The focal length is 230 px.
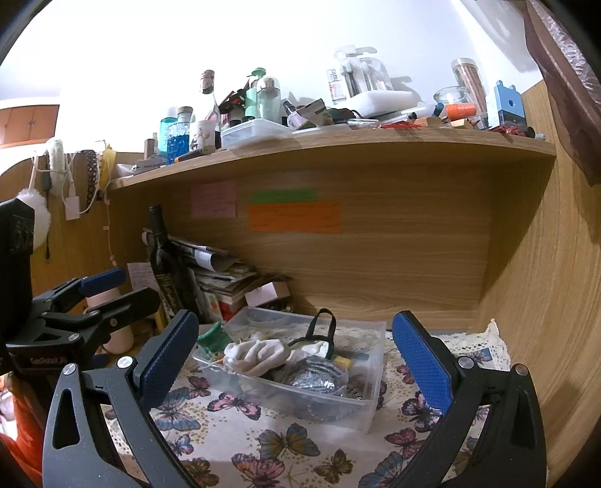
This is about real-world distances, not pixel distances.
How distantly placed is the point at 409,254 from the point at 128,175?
595mm

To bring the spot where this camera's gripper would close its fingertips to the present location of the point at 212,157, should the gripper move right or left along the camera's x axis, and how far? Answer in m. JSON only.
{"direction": "left", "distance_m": 0.104}

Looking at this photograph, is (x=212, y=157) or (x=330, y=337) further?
(x=330, y=337)

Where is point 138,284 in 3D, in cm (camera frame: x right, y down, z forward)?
(-37.4, 8.4, 45.8)

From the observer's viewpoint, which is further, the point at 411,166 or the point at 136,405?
the point at 411,166

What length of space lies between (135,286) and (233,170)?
1.208ft

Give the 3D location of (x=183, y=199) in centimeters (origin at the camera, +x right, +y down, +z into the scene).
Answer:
(-30.4, -13.7, 57.0)

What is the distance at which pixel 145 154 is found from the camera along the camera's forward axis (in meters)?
0.363

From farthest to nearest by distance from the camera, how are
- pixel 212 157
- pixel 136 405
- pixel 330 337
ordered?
1. pixel 330 337
2. pixel 212 157
3. pixel 136 405

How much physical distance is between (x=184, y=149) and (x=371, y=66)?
0.364 metres

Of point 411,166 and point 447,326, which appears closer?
point 411,166

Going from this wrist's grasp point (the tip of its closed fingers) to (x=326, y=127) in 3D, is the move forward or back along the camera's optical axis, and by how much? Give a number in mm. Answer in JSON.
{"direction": "forward", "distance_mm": 86}

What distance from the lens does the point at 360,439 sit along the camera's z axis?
205 millimetres

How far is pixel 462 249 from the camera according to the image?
0.368 m

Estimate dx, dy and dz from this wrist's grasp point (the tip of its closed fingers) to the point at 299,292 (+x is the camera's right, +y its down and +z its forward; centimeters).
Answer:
(0.9, 6.0, 38.8)

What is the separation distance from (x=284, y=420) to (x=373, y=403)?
126 mm

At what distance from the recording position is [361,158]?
1.034 ft

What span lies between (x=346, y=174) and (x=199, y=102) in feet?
0.972

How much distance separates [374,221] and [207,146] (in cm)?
31.8

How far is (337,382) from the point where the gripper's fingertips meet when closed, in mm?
174

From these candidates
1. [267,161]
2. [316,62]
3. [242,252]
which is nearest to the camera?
[267,161]

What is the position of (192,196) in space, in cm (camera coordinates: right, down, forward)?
(-26.9, -14.0, 55.6)

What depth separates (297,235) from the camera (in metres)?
0.487

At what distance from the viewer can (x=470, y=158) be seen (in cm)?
24.6

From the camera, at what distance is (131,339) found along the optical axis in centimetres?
39.6

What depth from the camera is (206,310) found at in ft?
1.553

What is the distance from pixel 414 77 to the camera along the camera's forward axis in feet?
1.075
